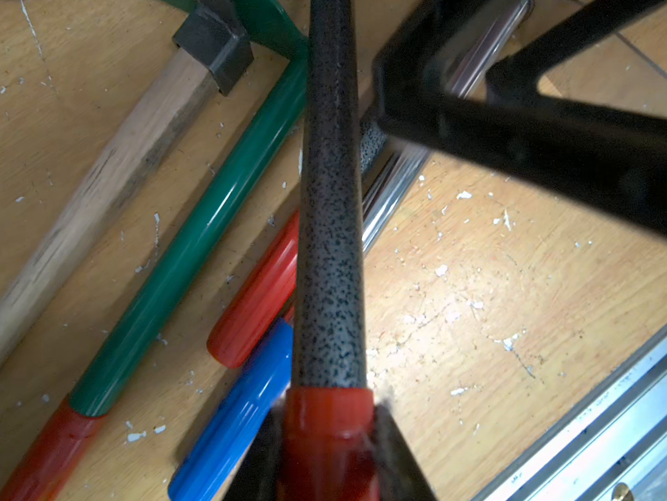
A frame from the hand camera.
The camera is separated from the spot at pixel (295,440) by 3.0 in.
From the viewpoint of this photo, the spot at pixel (10,363) is 7.2 in away.
Measured point to point, the spot at pixel (569,448) and the spot at pixel (295,440) are 9.3 in apart.
The distance separating the spot at pixel (520,241) and the spot at pixel (287,194) is roughly 6.3 in.
The scene depth at the spot at pixel (520,241) is 8.8 in.
The z-distance from the camera to the spot at pixel (569,448) is 8.8 in.
